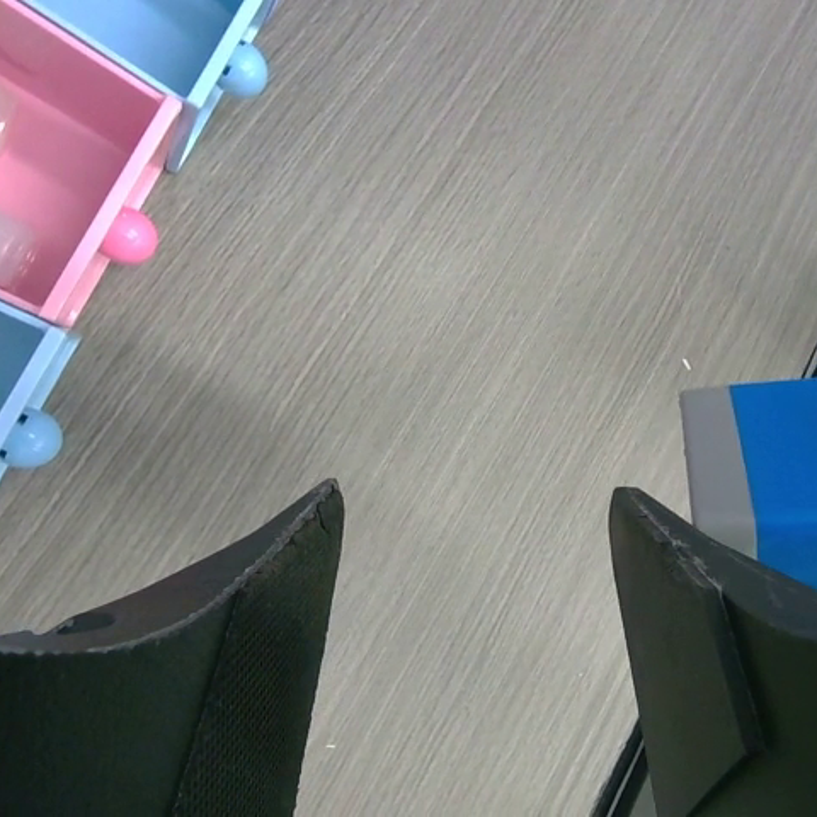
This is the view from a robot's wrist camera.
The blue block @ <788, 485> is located 6.4 cm from the end effector's fingertips.
